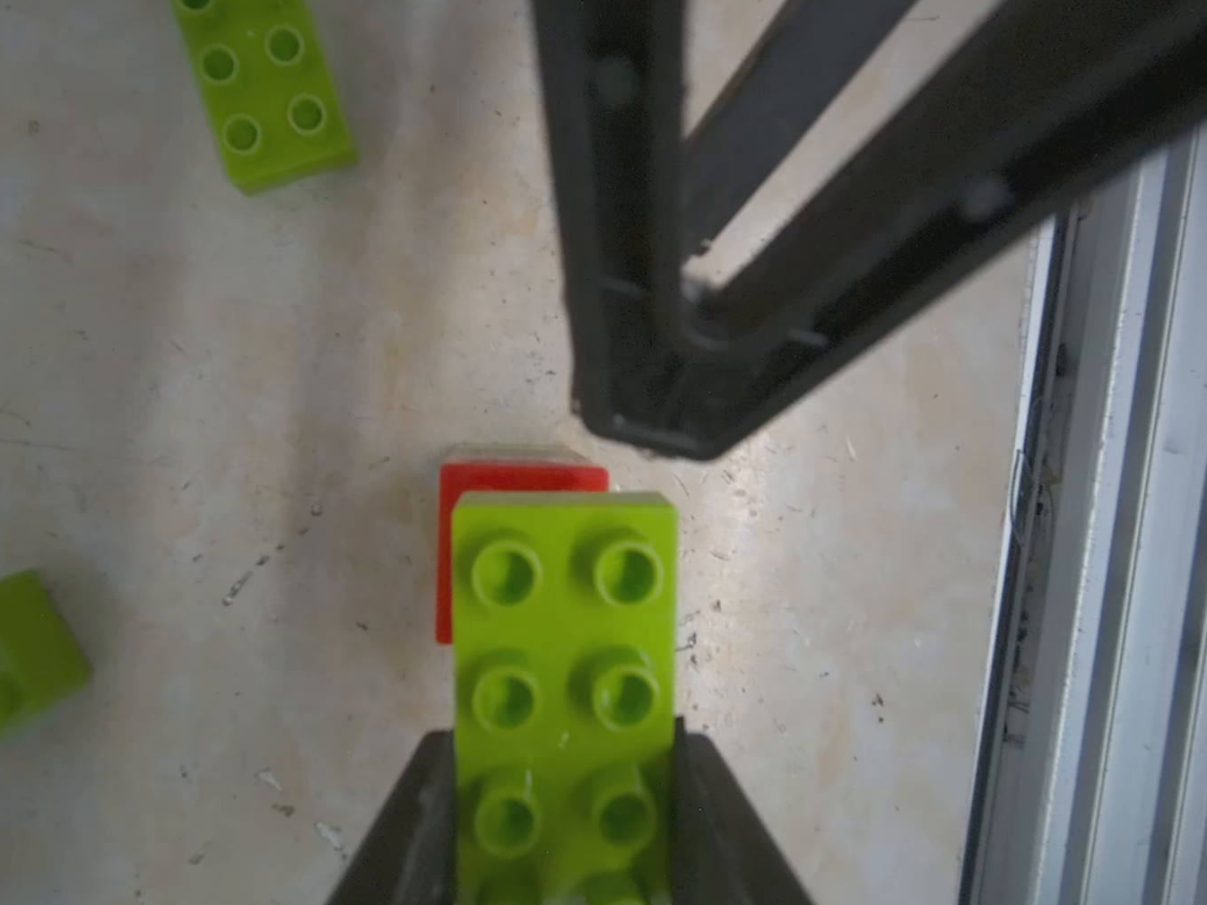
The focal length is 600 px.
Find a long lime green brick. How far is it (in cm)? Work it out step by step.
Pixel: (566, 561)
Endpoints: (457, 704), (673, 704)
Size in the image = 673 - 457 = 216 px
Physical size: about 2.8 cm
Distance from the camera = focal length * physical size / size in the image = 600 * 2.8 / 216 = 7.8 cm
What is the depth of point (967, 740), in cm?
18.4
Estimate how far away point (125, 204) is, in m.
0.150
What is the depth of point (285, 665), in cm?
15.8
